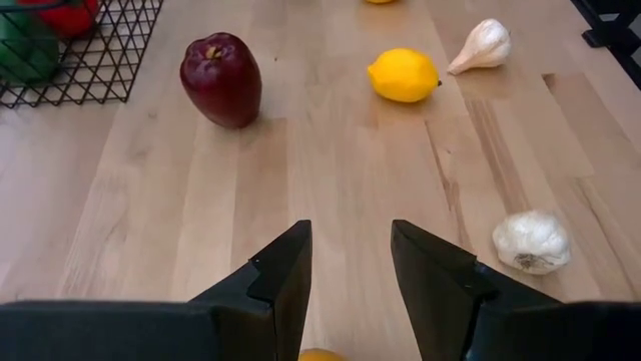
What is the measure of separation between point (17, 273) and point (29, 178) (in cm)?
9.8

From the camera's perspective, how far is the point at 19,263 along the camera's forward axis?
0.27 m

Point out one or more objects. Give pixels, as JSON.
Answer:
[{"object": "orange fruit", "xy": [321, 353]}]

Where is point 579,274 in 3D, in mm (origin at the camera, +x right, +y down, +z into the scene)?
(197, 69, 247)

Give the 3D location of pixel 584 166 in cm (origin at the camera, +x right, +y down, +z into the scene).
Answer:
(24.0, -1.6, 29.5)

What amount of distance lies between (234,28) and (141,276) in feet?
1.05

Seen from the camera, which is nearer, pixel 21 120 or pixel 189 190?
pixel 189 190

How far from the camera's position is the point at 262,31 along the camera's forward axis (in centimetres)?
41.2

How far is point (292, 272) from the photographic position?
2.93 inches

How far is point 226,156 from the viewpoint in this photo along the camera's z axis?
1.039 ft

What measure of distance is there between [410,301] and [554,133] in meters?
0.31

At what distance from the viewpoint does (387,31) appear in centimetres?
40.3

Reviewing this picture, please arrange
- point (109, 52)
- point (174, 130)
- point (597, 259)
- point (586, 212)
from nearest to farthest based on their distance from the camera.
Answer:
point (597, 259)
point (586, 212)
point (174, 130)
point (109, 52)

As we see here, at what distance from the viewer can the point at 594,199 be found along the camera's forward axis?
10.97 inches

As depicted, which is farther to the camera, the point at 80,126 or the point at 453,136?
the point at 80,126

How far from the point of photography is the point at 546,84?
0.35m

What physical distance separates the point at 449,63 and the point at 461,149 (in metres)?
0.12

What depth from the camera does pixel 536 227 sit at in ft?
0.73
